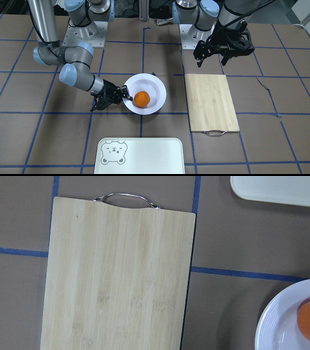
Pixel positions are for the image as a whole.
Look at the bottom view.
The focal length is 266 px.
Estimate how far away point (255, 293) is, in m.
0.477
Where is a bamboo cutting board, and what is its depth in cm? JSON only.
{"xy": [117, 297], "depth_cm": 46.1}
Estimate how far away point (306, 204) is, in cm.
45.6
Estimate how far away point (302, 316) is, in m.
0.441
